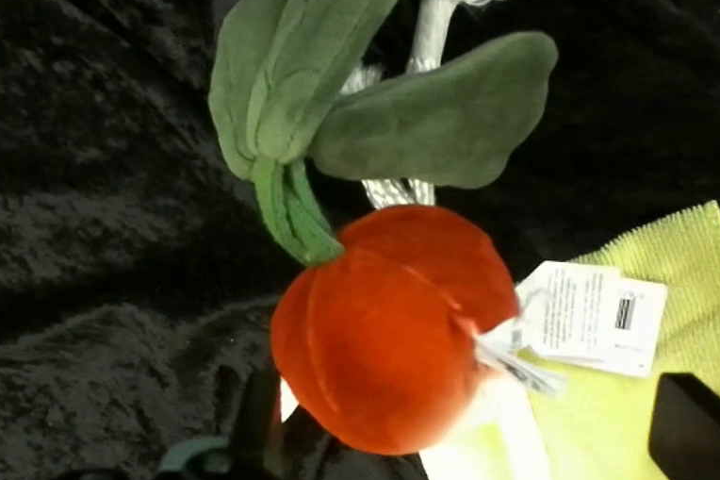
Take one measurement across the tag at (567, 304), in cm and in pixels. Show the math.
Actual size ≈ 3.4 cm
Endpoints: (563, 359), (571, 263)
Apparent size = √((571 - 563)² + (359 - 263)²) = 96 px
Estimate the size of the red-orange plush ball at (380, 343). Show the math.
Actual size ≈ 7.5 cm
Endpoints: (317, 421), (476, 227)
Apparent size = √((476 - 317)² + (421 - 227)²) = 251 px
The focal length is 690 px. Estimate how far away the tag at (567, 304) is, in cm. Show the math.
Distance = focal length × actual size / apparent size = 690 × 3.4 / 96 = 24.4 cm
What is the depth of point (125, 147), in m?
0.297
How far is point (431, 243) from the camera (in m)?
0.199
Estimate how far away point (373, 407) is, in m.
0.191
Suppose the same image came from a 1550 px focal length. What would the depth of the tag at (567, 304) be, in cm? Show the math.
Distance = focal length × actual size / apparent size = 1550 × 3.4 / 96 = 54.9 cm
